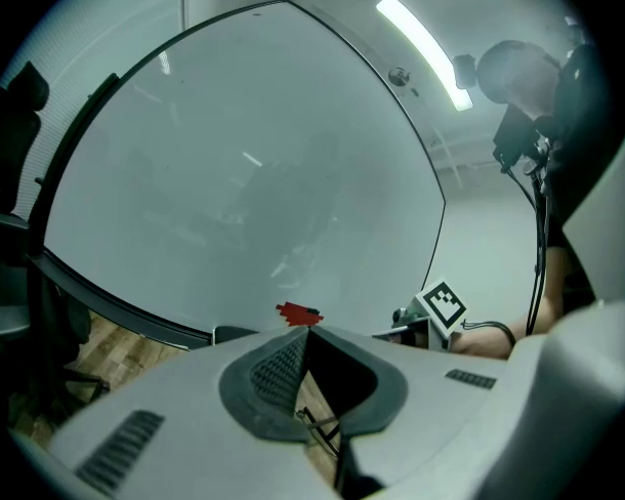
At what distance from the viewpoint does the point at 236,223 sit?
0.205 metres

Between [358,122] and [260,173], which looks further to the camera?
[358,122]

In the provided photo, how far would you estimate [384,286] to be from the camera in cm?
40.8

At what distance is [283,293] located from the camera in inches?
10.18

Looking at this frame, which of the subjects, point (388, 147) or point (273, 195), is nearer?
point (273, 195)

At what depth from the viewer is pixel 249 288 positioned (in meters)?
0.226

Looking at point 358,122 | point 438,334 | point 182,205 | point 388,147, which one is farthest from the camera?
point 388,147

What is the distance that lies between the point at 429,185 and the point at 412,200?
0.555 ft

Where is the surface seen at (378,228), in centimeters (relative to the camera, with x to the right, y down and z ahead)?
(16.1, -5.1, 36.0)

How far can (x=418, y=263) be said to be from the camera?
50.3 centimetres

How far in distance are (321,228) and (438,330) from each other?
0.230m

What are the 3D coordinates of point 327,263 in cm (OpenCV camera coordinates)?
(2.9, 2.7, 29.8)

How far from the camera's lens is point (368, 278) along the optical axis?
1.199 feet

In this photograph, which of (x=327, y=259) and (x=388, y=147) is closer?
(x=327, y=259)

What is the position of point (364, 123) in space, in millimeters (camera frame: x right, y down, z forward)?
(124, -300, 299)

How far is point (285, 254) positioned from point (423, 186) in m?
0.534

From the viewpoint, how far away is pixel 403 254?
0.434 meters

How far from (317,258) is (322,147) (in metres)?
0.210

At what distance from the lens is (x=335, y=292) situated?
1.046ft

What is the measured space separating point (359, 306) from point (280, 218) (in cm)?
28.3

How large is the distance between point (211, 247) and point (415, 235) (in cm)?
55.3

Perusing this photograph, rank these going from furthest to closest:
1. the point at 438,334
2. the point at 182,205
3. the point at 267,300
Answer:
1. the point at 267,300
2. the point at 182,205
3. the point at 438,334

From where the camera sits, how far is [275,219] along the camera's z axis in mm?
234
